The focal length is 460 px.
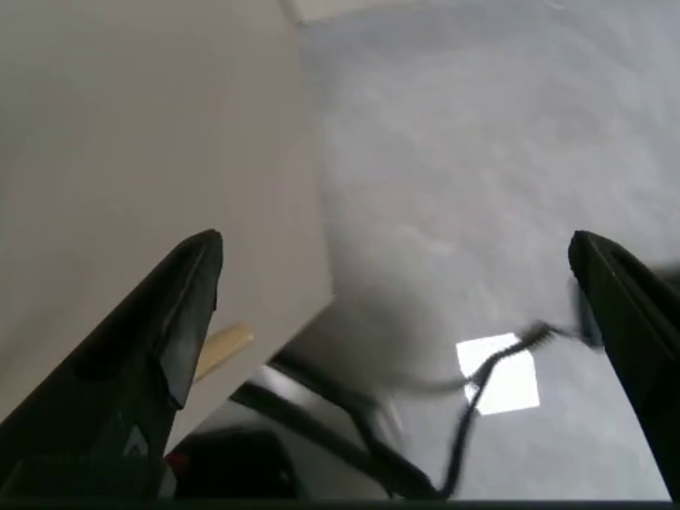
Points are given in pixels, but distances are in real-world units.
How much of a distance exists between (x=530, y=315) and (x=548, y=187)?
0.205 meters

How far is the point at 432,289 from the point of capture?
2.452 ft

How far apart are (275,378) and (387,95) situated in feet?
1.503

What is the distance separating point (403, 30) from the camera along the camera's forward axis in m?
0.708

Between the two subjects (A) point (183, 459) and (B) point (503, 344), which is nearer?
(A) point (183, 459)

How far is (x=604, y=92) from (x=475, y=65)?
201mm

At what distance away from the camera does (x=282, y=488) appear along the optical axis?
529 millimetres

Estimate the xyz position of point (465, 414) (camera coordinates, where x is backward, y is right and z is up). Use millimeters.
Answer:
(-768, 211, -268)

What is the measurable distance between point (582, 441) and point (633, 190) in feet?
1.363

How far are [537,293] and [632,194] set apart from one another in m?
0.211

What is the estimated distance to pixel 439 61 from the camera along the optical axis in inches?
27.83

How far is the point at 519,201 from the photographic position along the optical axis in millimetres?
714

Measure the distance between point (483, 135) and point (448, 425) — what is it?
483 mm

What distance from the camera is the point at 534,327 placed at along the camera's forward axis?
73.5 cm

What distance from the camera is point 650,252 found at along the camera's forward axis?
698 mm

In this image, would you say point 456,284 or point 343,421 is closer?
point 343,421

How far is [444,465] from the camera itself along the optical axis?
790mm

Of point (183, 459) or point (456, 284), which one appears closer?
point (183, 459)

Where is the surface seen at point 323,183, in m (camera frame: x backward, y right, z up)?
(-0.749, -0.025, 0.115)

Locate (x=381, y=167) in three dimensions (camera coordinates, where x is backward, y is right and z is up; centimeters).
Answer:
(-73.5, 6.7, 13.9)

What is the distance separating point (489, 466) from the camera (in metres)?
0.772
